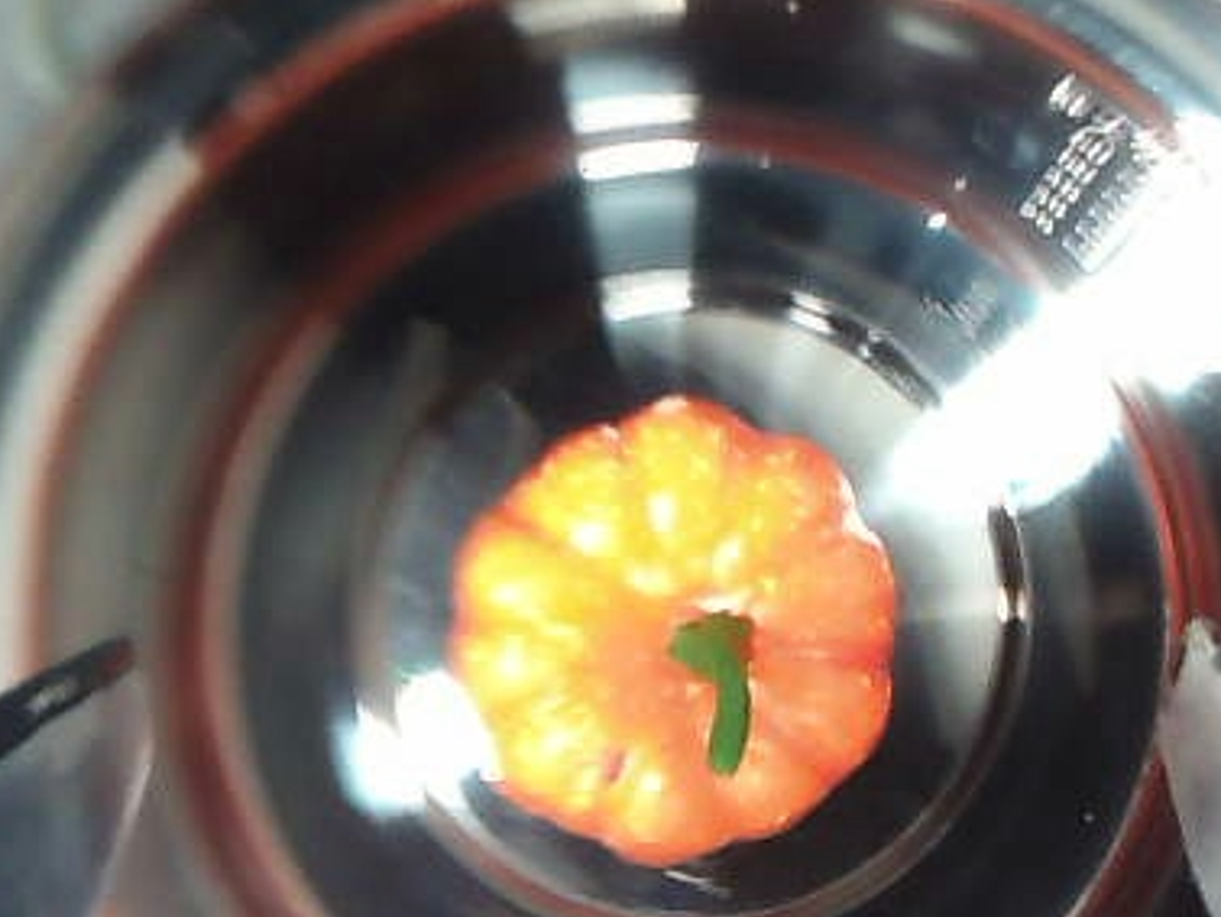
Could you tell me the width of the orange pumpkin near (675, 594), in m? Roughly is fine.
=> 0.07 metres
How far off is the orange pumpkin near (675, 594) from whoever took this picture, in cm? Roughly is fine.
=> 23 centimetres
